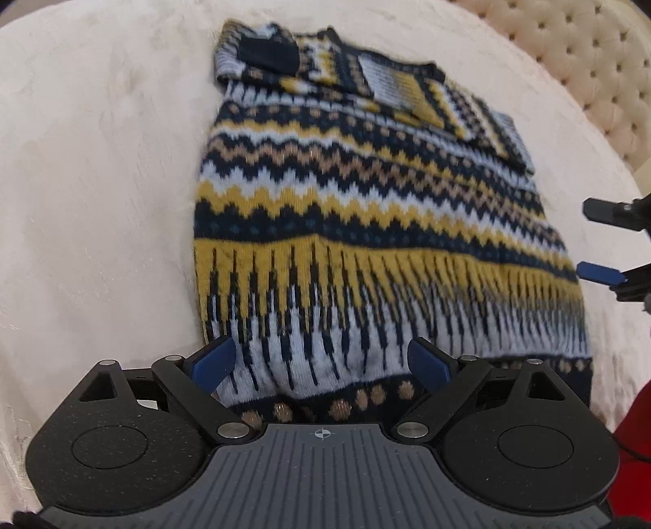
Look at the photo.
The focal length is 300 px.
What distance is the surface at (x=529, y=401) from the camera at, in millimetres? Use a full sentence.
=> Looking through the camera, the surface at (x=529, y=401) is about 62 millimetres away.
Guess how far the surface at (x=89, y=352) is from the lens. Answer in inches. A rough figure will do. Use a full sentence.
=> Seen from the camera, the surface at (x=89, y=352) lies at a depth of 4 inches.
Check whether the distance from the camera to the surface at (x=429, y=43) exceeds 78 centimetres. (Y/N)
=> N
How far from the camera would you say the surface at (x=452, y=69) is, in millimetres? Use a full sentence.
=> The distance from the camera to the surface at (x=452, y=69) is 392 millimetres.
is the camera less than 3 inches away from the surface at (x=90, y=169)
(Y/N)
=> N
